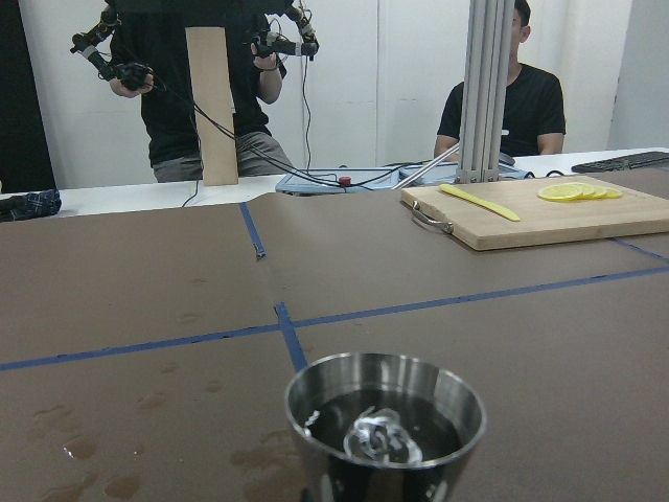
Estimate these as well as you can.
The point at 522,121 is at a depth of 193.9cm.
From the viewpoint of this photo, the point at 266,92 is 170.1cm away.
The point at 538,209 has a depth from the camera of 62.5cm.
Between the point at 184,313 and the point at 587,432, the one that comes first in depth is the point at 587,432.
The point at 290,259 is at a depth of 52.7cm.
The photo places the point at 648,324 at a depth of 38.4cm.
